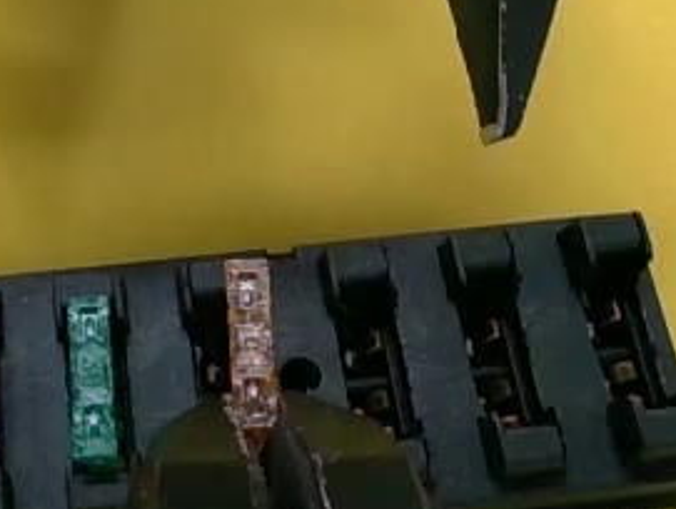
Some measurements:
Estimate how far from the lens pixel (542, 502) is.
It's roughly 0.112 meters from the lens.

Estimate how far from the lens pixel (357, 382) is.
It's roughly 0.117 meters from the lens.

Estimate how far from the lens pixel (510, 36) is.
It's roughly 0.132 meters from the lens.

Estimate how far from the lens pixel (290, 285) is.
It's roughly 0.117 meters from the lens.

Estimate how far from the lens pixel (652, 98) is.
It's roughly 0.171 meters from the lens.

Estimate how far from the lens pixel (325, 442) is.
It's roughly 0.085 meters from the lens.

